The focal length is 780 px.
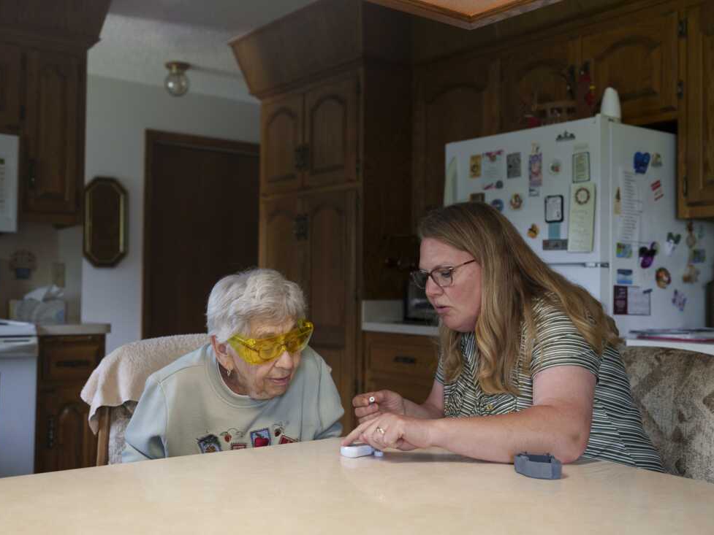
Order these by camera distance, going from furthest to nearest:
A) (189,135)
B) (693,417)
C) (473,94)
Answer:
(189,135) > (473,94) > (693,417)

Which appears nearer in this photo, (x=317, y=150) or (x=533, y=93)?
(x=533, y=93)

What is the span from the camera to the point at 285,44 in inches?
172

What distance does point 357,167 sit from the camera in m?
3.98

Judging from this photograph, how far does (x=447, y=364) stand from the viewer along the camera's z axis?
1.70 m

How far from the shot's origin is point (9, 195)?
12.3ft

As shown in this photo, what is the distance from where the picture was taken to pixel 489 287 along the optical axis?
1.52 m

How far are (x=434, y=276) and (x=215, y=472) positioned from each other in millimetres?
615

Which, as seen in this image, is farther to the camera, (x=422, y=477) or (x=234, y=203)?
(x=234, y=203)

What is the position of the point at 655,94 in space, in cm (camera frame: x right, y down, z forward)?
(117, -68, 304)

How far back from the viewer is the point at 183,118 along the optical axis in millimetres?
5834

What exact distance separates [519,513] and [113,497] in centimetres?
53

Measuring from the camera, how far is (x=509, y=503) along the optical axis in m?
1.01

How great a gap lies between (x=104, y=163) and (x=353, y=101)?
2.23m

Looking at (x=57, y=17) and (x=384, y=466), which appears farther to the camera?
(x=57, y=17)

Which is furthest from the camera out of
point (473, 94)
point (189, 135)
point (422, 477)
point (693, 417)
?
point (189, 135)

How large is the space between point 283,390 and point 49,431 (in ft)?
7.57

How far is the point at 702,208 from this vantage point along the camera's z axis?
293 centimetres

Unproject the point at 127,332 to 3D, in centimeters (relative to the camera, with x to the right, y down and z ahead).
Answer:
(-160, 45, 551)

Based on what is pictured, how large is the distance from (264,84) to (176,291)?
1.93 meters

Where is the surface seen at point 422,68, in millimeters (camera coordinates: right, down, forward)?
(343, -1035, 4076)

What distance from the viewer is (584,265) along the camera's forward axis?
2.89 metres

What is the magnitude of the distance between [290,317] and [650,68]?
211 cm
